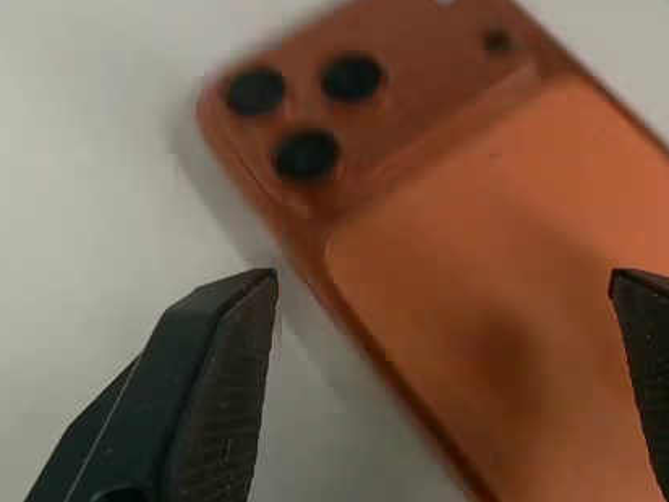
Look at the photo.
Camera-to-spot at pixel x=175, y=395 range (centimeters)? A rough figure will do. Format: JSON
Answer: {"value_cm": 7}
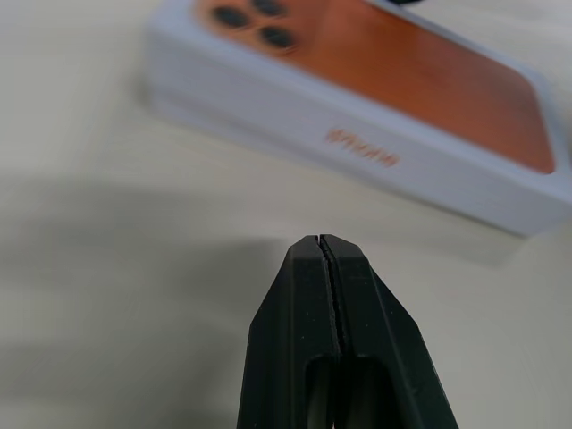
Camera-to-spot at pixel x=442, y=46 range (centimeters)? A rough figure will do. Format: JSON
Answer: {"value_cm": 17}
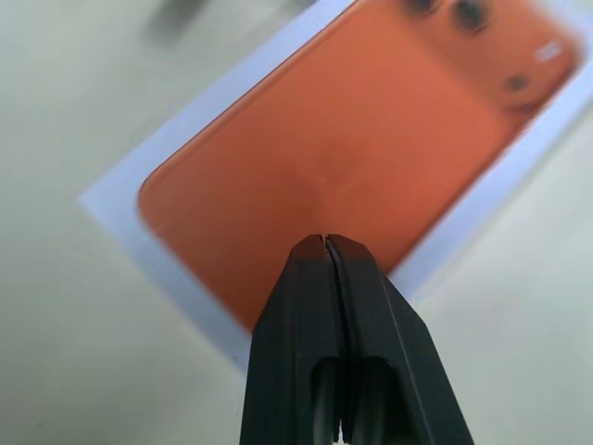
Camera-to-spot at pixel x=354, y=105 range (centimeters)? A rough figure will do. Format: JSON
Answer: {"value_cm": 11}
